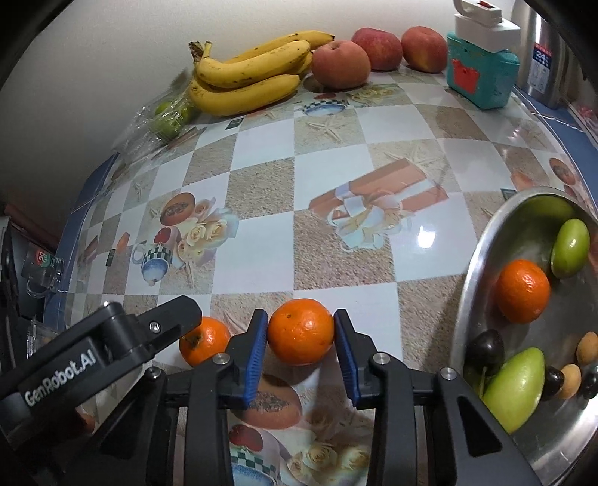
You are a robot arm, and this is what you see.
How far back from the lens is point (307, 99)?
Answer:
Somewhere near 23 cm.
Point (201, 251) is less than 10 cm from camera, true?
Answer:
no
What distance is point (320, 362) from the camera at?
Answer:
I'd say 13 cm.
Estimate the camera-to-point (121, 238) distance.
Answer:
Around 24 cm.
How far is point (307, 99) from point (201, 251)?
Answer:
Estimated: 22 cm.
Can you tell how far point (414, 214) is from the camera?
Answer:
Roughly 15 cm from the viewpoint.
